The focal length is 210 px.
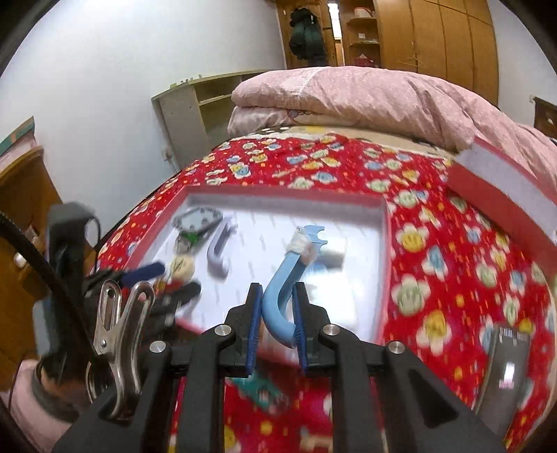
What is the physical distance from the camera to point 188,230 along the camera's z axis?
0.780ft

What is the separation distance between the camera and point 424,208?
9.10 inches

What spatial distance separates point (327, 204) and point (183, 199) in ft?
0.690

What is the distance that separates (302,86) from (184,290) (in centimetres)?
71.3

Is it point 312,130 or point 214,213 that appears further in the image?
point 312,130

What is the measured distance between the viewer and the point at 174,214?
0.289m

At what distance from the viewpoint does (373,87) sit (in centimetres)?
52.3

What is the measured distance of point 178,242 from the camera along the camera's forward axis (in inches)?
9.62

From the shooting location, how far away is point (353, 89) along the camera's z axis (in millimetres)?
552

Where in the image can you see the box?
(383, 223)

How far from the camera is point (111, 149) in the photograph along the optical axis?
3.109 feet

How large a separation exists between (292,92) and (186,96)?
2.781 ft

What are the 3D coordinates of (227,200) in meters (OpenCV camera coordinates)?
(-0.072, -0.048, 0.293)

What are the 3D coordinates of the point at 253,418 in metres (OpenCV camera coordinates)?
(-0.020, 0.149, 0.126)

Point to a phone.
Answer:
(505, 366)

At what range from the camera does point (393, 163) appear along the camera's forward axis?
0.363m

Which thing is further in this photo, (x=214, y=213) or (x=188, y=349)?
(x=214, y=213)

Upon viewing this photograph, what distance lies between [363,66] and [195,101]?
7.956 ft

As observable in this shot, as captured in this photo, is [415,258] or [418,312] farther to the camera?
[415,258]

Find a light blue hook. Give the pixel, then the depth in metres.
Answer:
(285, 279), 0.116 metres
